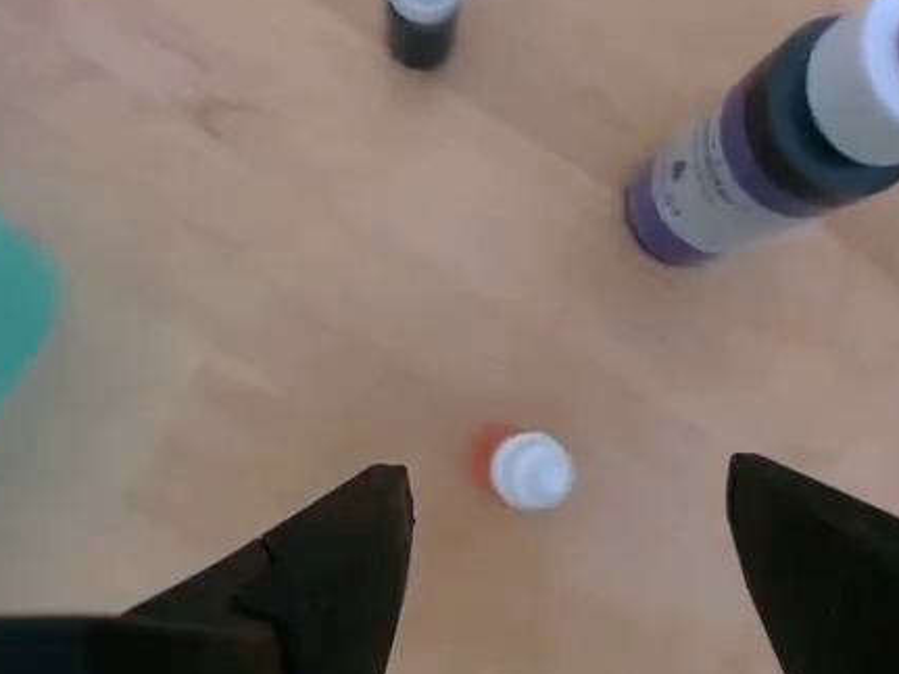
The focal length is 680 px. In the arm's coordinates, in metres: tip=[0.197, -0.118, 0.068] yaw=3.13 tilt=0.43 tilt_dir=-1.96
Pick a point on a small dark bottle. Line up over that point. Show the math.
Small dark bottle: pixel (424, 23)
Going straight down, the gripper lands at: (505, 449)
Error right in the picture ≈ -0.021 m
Error up in the picture ≈ 0.106 m
Picture right, in the arm's axes = (cos(yaw), sin(yaw)) = (cos(3.13), sin(3.13)) = (-1.000, 0.012)
Picture up, in the arm's axes = (-sin(yaw), cos(yaw)) = (-0.012, -1.000)
Move = error right * picture right + error up * picture up = -0.021 * (-1.000, 0.012) + 0.106 * (-0.012, -1.000) = (0.020, -0.106) m
Goal = tip + move = (0.197, -0.118) + (0.020, -0.106) = (0.217, -0.224) m
Length of the move = sqrt(0.020^2 + (-0.106)^2) = 0.108 m
Already lined up (within 0.02 m)? 0.108 >= 0.02, so no
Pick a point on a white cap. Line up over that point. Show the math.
White cap: pixel (526, 470)
Going straight down, the gripper lands at: (505, 449)
Error right in the picture ≈ 0.004 m
Error up in the picture ≈ -0.005 m
Picture right, in the arm's axes = (cos(yaw), sin(yaw)) = (cos(3.13), sin(3.13)) = (-1.000, 0.012)
Picture up, in the arm's axes = (-sin(yaw), cos(yaw)) = (-0.012, -1.000)
Move = error right * picture right + error up * picture up = 0.004 * (-1.000, 0.012) + (-0.005) * (-0.012, -1.000) = (-0.004, 0.005) m
Goal = tip + move = (0.197, -0.118) + (-0.004, 0.005) = (0.193, -0.113) m
Length of the move = sqrt((-0.004)^2 + 0.005^2) = 0.006 m
Already lined up (within 0.02 m)? 0.006 < 0.02, so yes
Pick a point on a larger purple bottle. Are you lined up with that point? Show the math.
Larger purple bottle: pixel (818, 122)
Going straight down, the gripper lands at: (505, 449)
Error right in the picture ≈ 0.043 m
Error up in the picture ≈ 0.061 m
Picture right, in the arm's axes = (cos(yaw), sin(yaw)) = (cos(3.13), sin(3.13)) = (-1.000, 0.012)
Picture up, in the arm's axes = (-sin(yaw), cos(yaw)) = (-0.012, -1.000)
Move = error right * picture right + error up * picture up = 0.043 * (-1.000, 0.012) + 0.061 * (-0.012, -1.000) = (-0.044, -0.060) m
Goal = tip + move = (0.197, -0.118) + (-0.044, -0.060) = (0.153, -0.178) m
Length of the move = sqrt((-0.044)^2 + (-0.060)^2) = 0.074 m
Lined up (within 0.02 m)? 0.074 >= 0.02, so no
